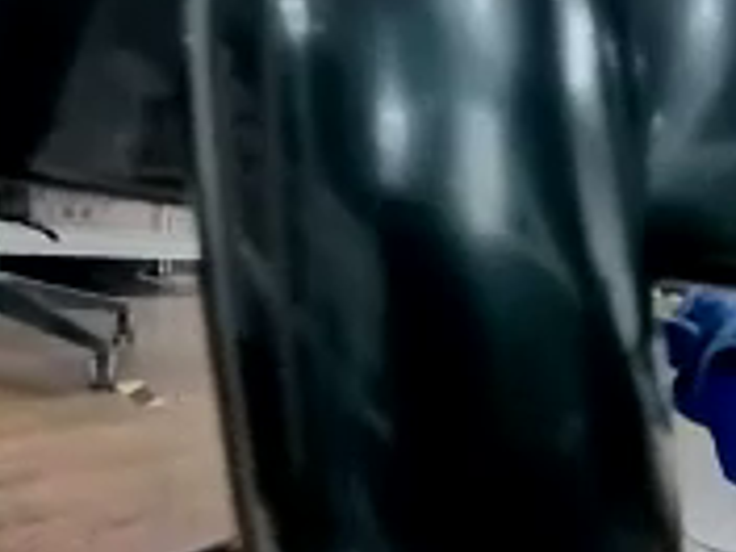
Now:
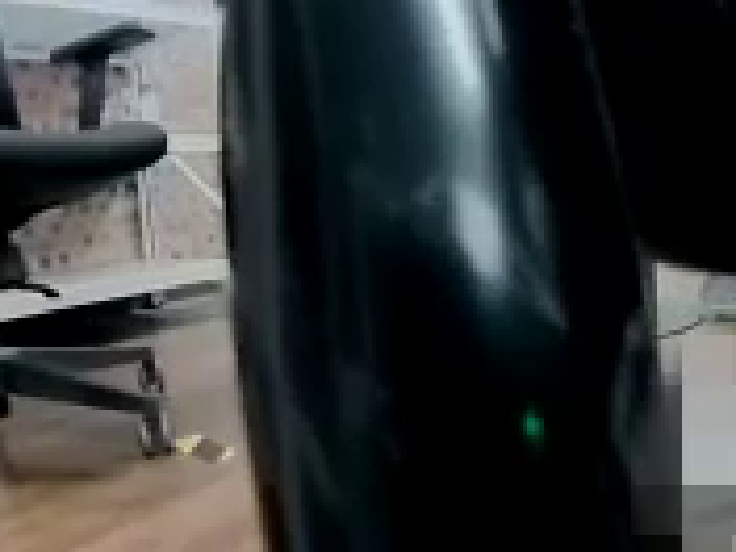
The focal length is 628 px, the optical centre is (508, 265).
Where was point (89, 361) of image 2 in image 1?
[71, 302]
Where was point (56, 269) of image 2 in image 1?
[74, 220]
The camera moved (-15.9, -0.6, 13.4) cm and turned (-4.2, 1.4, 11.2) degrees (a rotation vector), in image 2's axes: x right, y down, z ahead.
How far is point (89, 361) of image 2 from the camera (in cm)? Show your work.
Match in image 1: (71, 302)
Lens distortion: too large to triangulate
Depth by eye: about 104.4 cm
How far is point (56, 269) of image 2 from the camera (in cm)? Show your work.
Match in image 1: (74, 220)
Lens distortion: too large to triangulate
Depth by eye: about 205.7 cm
